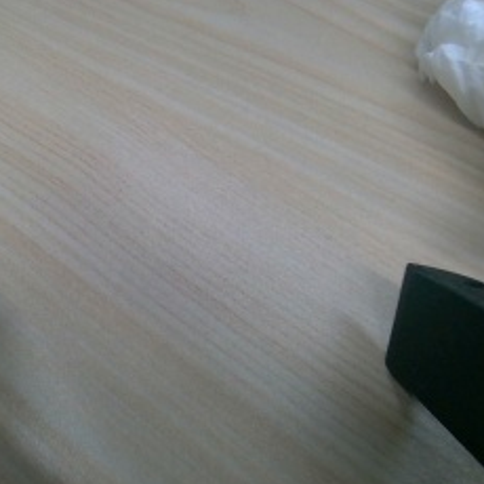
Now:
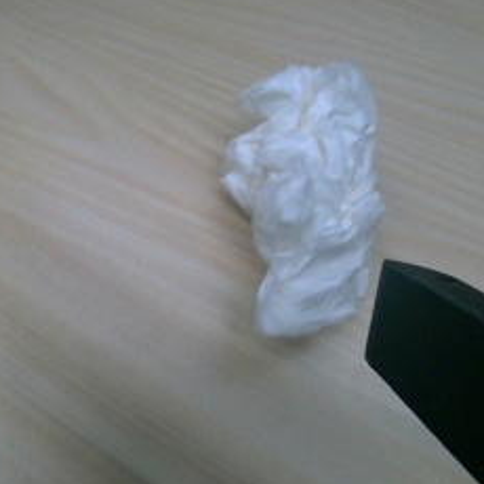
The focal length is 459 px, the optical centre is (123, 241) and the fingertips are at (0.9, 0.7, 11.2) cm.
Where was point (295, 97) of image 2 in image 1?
out of view
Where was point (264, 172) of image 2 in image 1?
out of view
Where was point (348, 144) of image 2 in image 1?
out of view
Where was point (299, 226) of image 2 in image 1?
out of view
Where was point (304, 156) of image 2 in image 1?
out of view
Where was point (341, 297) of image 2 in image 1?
out of view
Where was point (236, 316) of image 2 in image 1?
[451, 237]
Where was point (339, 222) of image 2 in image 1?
out of view
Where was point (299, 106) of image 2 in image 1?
out of view
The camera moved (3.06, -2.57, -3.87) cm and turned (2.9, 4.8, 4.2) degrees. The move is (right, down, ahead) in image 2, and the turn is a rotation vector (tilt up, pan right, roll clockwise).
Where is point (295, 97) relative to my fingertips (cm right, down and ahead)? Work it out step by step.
In image 1: out of view, so can't triangulate
Depth ≈ 15.2 cm
Right of the camera = (x − centre x) × depth / focal length = (295 − 123) × 15.2 / 459 = 5.7 cm
Down from the camera = (y − centre y) × depth / focal length = (97 − 241) × 15.2 / 459 = -4.8 cm
Offset = (right, down, depth) − fingertips = (5.7, -4.8, 15.2) − (0.9, 0.7, 11.2) = (4.8, -5.5, 4.0) cm
Would the fingertips close on that exact spot? no
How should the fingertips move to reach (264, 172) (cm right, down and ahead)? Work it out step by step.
In image 1: out of view, so can't triangulate
Depth ≈ 14.7 cm
Right of the camera = (x − centre x) × depth / focal length = (264 − 123) × 14.7 / 459 = 4.5 cm
Down from the camera = (y − centre y) × depth / focal length = (172 − 241) × 14.7 / 459 = -2.2 cm
Offset = (right, down, depth) − fingertips = (4.5, -2.2, 14.7) − (0.9, 0.7, 11.2) = (3.6, -2.9, 3.5) cm
Would the fingertips close on that exact spot? no
